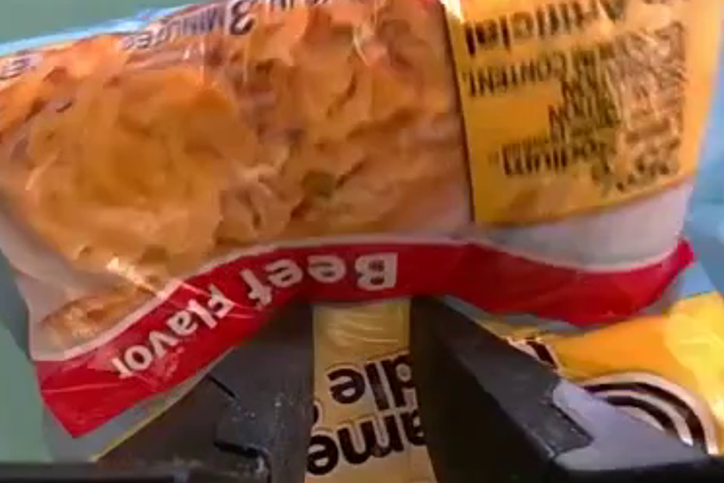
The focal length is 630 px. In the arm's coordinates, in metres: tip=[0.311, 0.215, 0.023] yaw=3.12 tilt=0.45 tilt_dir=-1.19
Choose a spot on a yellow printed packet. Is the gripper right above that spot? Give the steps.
Yellow printed packet: at (371, 443)
Going straight down, the gripper lands at: (375, 337)
Offset right in the image ≈ 0.000 m
Offset up in the image ≈ -0.016 m
Image right, in the arm's axes = (cos(yaw), sin(yaw)) = (cos(3.12), sin(3.12)) = (-1.000, 0.022)
Image up, in the arm's axes = (-sin(yaw), cos(yaw)) = (-0.022, -1.000)
Move = offset right · image right + offset up · image up = 0.000 · (-1.000, 0.022) + (-0.016) · (-0.022, -1.000) = (0.000, 0.016) m
Goal = tip + move = (0.311, 0.215) + (0.000, 0.016) = (0.311, 0.231) m
Distance to move = √(0.000² + 0.016²) = 0.016 m
Lined up (within 0.02 m)? 0.016 < 0.02, so yes
